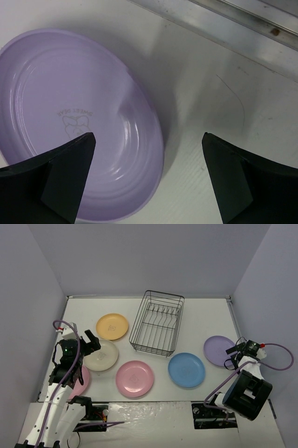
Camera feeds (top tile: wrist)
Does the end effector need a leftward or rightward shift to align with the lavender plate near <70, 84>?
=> left
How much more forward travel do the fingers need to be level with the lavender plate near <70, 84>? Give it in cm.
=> roughly 5.4 centimetres
